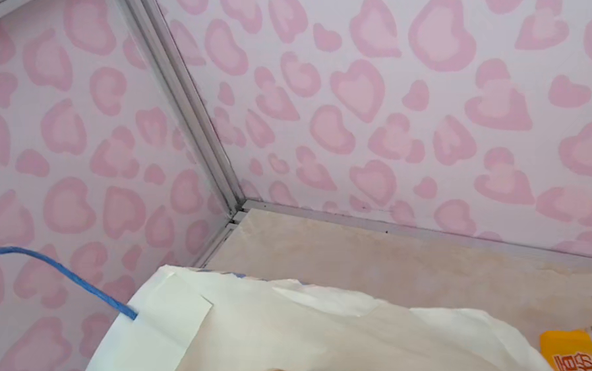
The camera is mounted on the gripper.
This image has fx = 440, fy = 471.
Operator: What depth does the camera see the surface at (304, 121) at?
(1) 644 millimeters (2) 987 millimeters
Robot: 1
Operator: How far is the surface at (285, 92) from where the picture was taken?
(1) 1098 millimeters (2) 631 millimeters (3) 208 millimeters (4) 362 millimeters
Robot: 2
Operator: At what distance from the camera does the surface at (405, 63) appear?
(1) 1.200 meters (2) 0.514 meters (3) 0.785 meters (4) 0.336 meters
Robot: 2
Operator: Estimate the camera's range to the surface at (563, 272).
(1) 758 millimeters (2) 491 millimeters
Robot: 2
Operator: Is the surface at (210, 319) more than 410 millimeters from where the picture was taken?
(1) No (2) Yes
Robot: 1
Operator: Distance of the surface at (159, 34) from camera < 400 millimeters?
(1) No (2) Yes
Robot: 1
